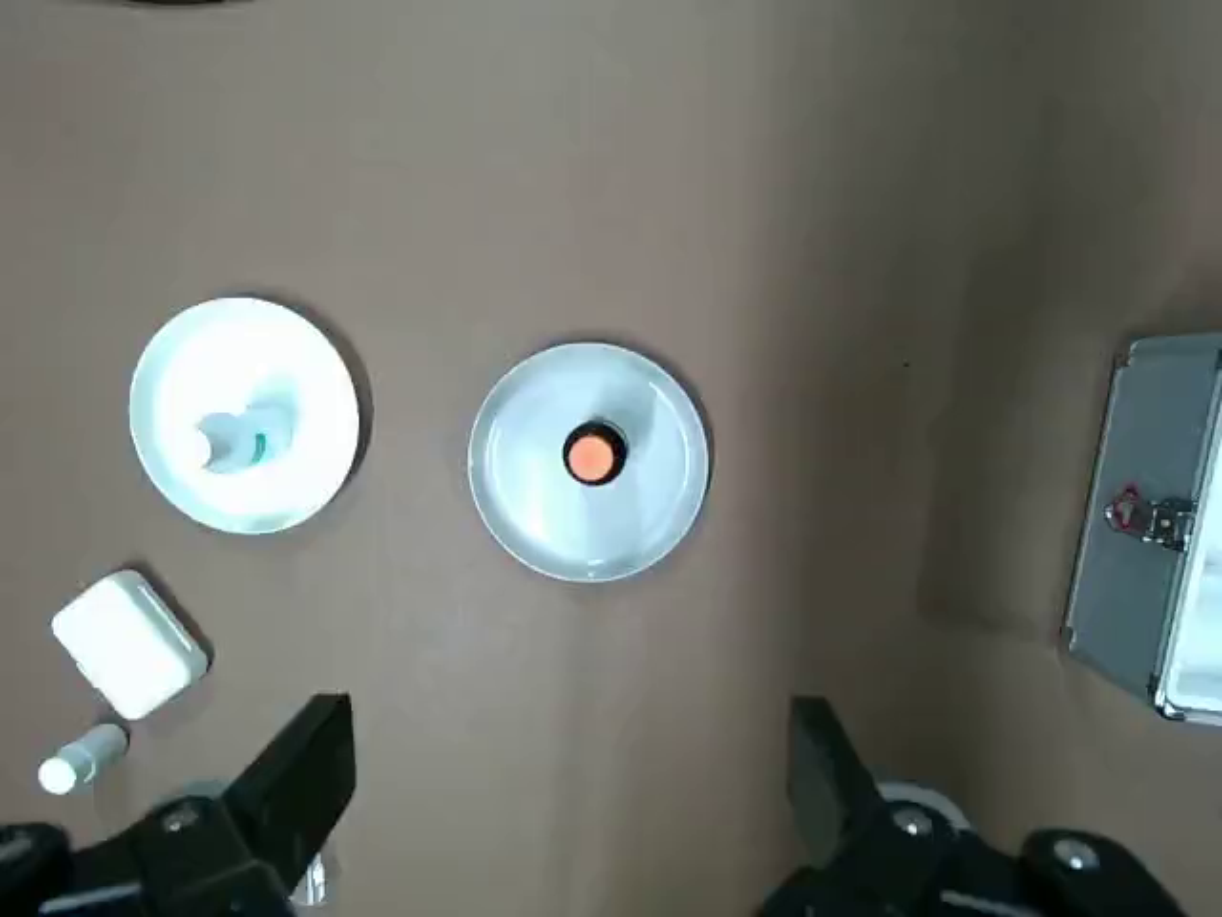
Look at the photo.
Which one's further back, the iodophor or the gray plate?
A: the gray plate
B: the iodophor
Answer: A
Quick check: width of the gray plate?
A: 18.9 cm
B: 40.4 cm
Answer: A
